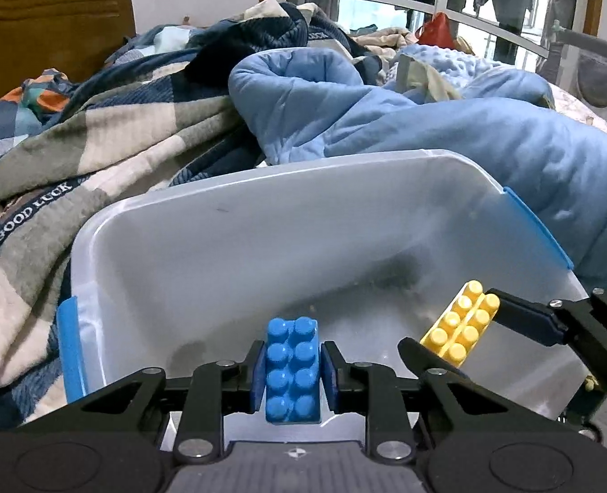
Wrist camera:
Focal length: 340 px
Which of the bunched light-blue quilt located at column 451, row 133 and the checked blanket located at column 69, row 146 is at the greater distance from the camera?
=> checked blanket
If I'm looking through this camera, how far away is the yellow brick located at column 460, row 322? (in inches)
=> 5.9
Please estimate how far the yellow brick located at column 460, row 322 lies from the blue brick located at column 293, row 371. (in inches)
=> 3.4
Estimate the camera's range to the blue brick located at column 293, row 371. (in inches)
=> 5.1
please estimate depth for the spot at pixel column 70, row 462
(in inches)
=> 1.7
